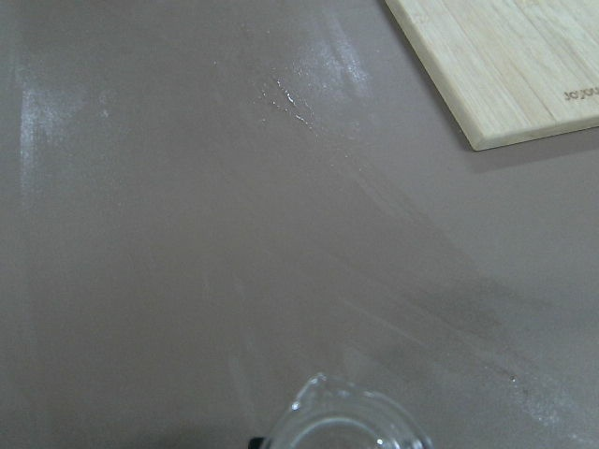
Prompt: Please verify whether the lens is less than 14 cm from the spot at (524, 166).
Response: no

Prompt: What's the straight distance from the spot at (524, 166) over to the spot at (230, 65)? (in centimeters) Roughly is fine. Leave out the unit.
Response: 26

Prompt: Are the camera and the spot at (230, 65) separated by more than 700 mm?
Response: no

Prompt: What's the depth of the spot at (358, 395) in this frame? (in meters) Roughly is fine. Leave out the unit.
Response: 0.24

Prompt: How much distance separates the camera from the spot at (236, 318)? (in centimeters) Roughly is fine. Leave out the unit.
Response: 27

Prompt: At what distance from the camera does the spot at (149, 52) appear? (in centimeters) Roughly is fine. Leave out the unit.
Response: 38

